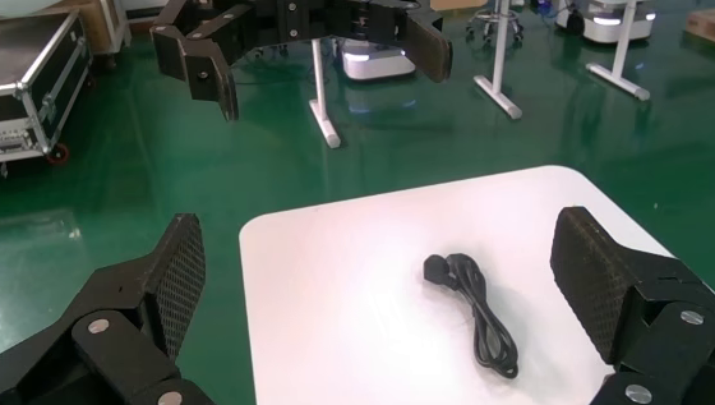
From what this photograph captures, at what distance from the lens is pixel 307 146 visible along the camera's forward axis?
8.981 feet

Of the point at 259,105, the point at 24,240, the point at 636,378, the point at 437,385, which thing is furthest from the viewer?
the point at 259,105

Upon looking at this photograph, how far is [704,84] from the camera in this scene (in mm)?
3145

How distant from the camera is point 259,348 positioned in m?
0.698

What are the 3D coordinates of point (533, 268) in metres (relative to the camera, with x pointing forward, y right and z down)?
(0.811, 0.253, 0.096)

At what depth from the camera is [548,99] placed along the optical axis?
3.061 m

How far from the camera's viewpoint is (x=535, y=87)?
3.203m

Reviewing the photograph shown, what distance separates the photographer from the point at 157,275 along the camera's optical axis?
0.380ft

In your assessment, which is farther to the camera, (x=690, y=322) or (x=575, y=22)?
(x=575, y=22)

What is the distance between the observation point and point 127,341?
0.307ft

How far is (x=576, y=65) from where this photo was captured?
3448mm

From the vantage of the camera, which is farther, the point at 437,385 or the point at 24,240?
the point at 24,240

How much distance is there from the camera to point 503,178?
1025 mm

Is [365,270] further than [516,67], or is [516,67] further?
[516,67]

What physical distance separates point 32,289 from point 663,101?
307.9 cm

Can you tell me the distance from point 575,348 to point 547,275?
13.4 centimetres

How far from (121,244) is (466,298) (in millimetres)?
1746

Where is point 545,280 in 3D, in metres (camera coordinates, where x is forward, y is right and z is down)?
(0.790, 0.264, 0.109)

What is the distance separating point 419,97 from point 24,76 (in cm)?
197.3

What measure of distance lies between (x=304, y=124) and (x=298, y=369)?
2.364m

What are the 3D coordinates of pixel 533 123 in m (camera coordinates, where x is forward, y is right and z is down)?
(2.834, 0.885, -0.400)

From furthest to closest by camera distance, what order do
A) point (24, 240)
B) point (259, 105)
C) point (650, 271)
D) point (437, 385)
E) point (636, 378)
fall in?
point (259, 105) > point (24, 240) > point (437, 385) > point (650, 271) > point (636, 378)

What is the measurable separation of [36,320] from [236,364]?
2.402 ft
